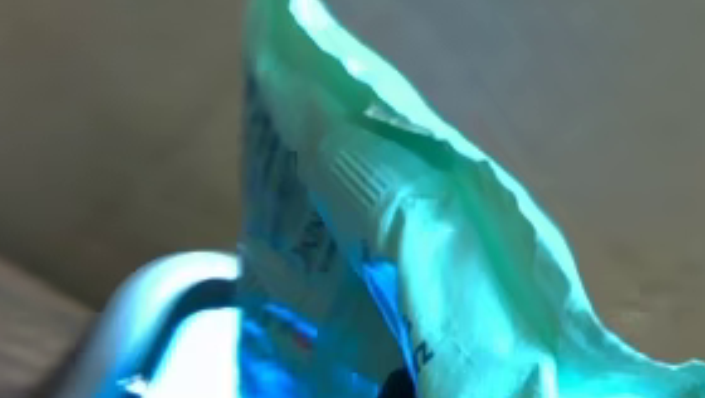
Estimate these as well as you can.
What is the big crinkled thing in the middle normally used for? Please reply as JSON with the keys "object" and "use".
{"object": "packet", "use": "holding and protecting a product"}
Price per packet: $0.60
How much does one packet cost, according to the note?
$0.60
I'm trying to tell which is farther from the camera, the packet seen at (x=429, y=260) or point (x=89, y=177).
point (x=89, y=177)
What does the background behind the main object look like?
A plain, blurry brownish-grey surface
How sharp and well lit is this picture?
It is rather blurry, with a strong blue-green tint and some overexposed bright areas.
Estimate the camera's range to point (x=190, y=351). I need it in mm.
around 160 millimeters
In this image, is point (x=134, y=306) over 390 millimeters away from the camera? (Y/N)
N
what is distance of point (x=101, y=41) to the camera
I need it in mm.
around 227 millimeters
